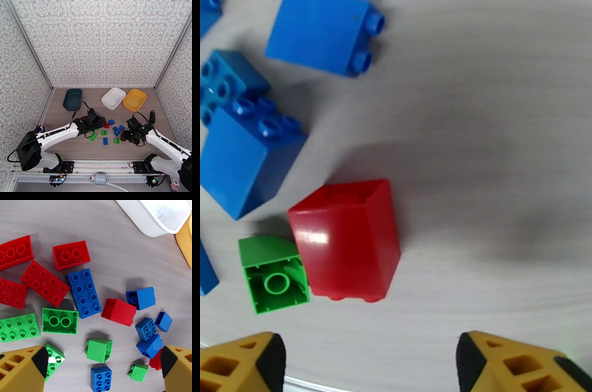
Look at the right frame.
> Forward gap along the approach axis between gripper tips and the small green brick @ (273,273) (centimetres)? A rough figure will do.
4 cm
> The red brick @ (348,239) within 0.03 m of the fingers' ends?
No
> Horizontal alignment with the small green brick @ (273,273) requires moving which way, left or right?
Left
